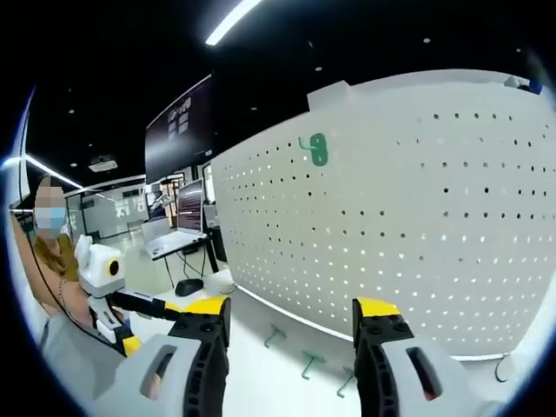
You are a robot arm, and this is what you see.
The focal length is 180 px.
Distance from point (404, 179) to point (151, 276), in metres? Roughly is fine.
approx 2.94 metres

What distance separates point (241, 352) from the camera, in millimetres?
254 millimetres.

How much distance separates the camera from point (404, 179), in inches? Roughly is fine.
Roughly 7 inches.

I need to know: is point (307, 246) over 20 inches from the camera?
No

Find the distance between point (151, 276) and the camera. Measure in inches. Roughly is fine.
I'd say 78 inches.

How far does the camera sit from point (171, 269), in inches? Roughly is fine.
Somewhere near 88 inches.

